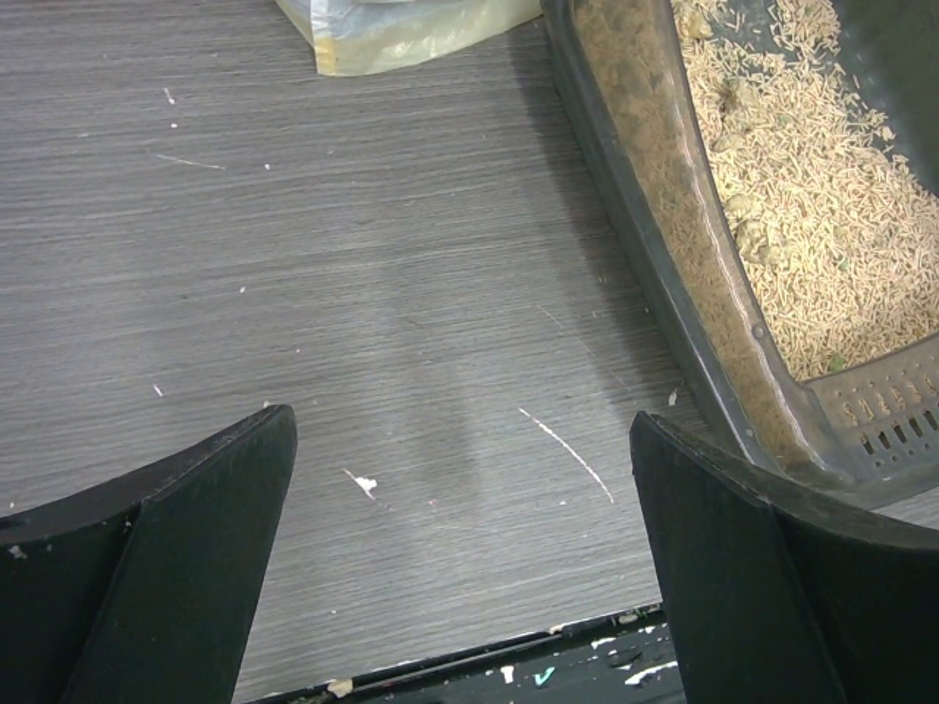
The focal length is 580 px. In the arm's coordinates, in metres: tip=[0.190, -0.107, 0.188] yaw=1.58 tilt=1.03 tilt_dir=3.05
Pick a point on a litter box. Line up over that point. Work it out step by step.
Litter box: at (853, 433)
Where the gripper would land: (412, 427)
Error right in the image ≈ 0.211 m
Error up in the image ≈ -0.002 m
Image right, in the arm's axes = (cos(yaw), sin(yaw)) = (cos(1.58), sin(1.58)) = (-0.009, 1.000)
Image up, in the arm's axes = (-sin(yaw), cos(yaw)) = (-1.000, -0.009)
Move = error right × image right + error up × image up = 0.211 × (-0.009, 1.000) + (-0.002) × (-1.000, -0.009) = (0.000, 0.211) m
Goal = tip + move = (0.190, -0.107) + (0.000, 0.211) = (0.190, 0.104) m
Length of the move = √(0.000² + 0.211²) = 0.211 m
Lined up before the move (within 0.02 m)? 0.211 ≥ 0.02, so no
